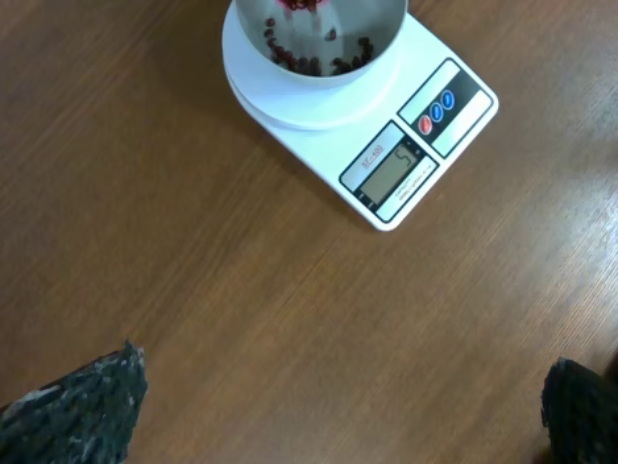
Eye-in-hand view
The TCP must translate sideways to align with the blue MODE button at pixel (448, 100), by eighty-two millimetres to the right.
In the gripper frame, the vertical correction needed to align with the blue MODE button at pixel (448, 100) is ten millimetres up.
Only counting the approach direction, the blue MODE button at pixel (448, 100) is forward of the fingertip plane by two hundred ninety-seven millimetres.
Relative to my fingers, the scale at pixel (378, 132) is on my right.
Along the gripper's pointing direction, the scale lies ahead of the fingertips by two hundred seventy-eight millimetres.
